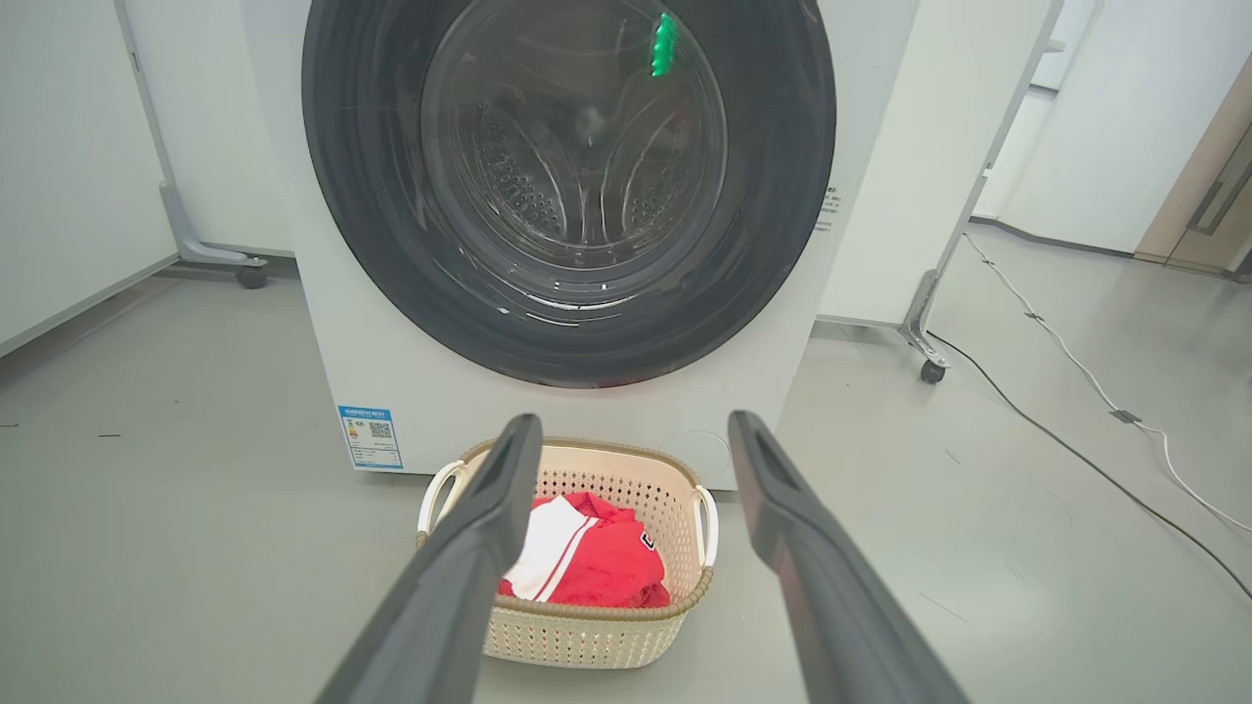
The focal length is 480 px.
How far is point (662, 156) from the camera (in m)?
0.503
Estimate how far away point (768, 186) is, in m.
0.471
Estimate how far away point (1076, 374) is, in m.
1.342
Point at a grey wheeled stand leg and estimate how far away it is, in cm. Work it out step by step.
Pixel: (915, 326)
Edges: (918, 289), (928, 382)
Apparent span = √((928 - 918)² + (382 - 289)²) = 94 px
Actual span ≈ 24.3 cm
Distance = focal length · actual span / apparent span = 480 · 24.3 / 94 = 124.1 cm
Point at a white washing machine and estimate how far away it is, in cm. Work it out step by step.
Pixel: (571, 164)
Edges: (294, 244), (837, 244)
Apparent span = 837 - 294 = 543 px
Actual span ≈ 59.4 cm
Distance = focal length · actual span / apparent span = 480 · 59.4 / 543 = 52.5 cm
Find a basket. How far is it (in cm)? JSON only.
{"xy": [541, 634], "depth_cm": 44.6}
